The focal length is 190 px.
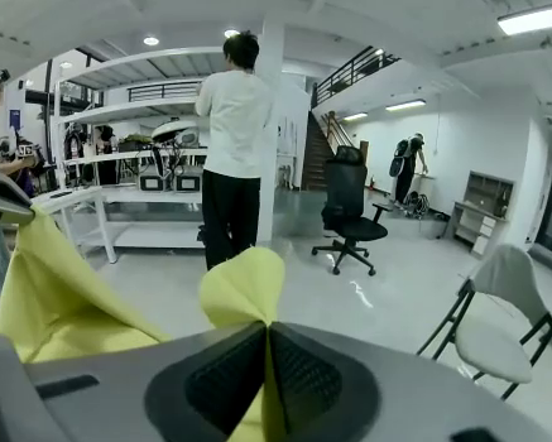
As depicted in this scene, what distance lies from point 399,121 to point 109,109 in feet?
18.452

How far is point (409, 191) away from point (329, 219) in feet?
9.134

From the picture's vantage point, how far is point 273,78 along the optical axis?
1.637 metres

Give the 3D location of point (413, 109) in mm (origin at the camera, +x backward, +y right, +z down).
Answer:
(-3645, 3243, -2671)

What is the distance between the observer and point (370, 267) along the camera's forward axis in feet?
5.548

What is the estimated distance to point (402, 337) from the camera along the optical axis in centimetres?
99.3

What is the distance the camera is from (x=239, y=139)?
3.516ft

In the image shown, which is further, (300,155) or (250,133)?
(300,155)

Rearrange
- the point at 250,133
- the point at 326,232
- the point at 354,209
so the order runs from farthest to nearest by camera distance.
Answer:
the point at 326,232
the point at 354,209
the point at 250,133

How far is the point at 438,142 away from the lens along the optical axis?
311.1 cm

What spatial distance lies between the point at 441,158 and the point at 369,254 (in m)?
2.942

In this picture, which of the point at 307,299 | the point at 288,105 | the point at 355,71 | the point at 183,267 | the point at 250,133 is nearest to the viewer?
the point at 250,133

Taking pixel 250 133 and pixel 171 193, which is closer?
pixel 250 133

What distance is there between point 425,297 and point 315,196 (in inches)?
102.18

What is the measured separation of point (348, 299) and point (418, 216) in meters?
2.484

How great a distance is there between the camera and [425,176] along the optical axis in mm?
3272

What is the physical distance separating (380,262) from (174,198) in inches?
85.77

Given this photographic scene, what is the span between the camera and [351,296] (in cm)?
139.6

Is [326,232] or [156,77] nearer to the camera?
[156,77]

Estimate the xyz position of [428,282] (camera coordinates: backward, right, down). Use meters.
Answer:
(-1.578, 1.547, 0.595)

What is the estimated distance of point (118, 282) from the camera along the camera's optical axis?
1270mm

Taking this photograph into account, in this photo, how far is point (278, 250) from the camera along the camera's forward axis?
6.689 ft

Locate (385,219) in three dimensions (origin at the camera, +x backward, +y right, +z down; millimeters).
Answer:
(-2587, 1608, -42)
